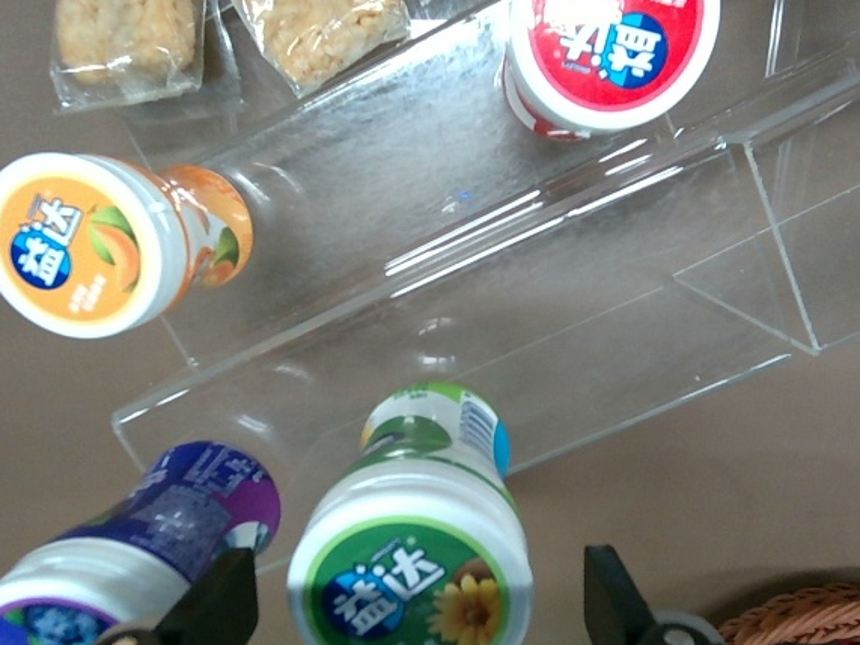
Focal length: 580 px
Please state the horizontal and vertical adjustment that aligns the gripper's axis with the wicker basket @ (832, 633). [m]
right by 0.218 meters, down by 0.125 meters

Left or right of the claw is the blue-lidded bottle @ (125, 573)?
left

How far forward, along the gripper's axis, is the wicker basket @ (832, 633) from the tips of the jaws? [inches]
6.1 inches

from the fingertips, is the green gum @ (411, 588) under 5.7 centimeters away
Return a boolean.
true

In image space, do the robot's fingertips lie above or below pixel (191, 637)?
above

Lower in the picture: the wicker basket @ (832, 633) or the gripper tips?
the wicker basket @ (832, 633)

